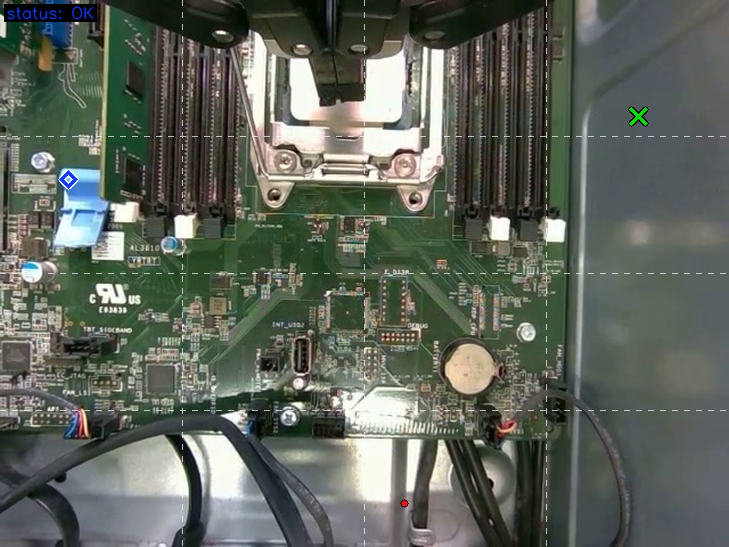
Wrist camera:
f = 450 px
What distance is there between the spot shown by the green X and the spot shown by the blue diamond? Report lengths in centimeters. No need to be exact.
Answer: 20
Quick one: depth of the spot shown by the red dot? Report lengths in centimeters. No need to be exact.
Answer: 20
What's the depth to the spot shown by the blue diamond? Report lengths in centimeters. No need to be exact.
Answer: 17
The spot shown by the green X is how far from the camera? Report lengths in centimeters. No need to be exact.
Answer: 14
